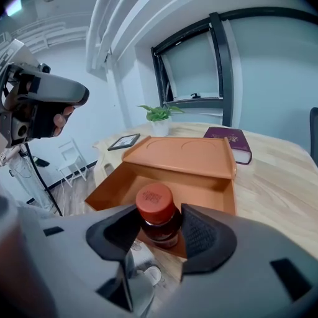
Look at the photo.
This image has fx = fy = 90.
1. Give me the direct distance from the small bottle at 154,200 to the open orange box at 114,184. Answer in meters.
0.168 metres
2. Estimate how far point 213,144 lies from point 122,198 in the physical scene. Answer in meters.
0.260 metres
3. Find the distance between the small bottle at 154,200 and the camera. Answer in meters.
0.073 metres
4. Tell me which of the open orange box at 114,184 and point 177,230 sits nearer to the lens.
point 177,230
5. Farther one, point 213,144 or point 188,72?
point 188,72
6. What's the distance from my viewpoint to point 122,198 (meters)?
0.209 metres
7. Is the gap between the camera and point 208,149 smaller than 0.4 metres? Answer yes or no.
yes
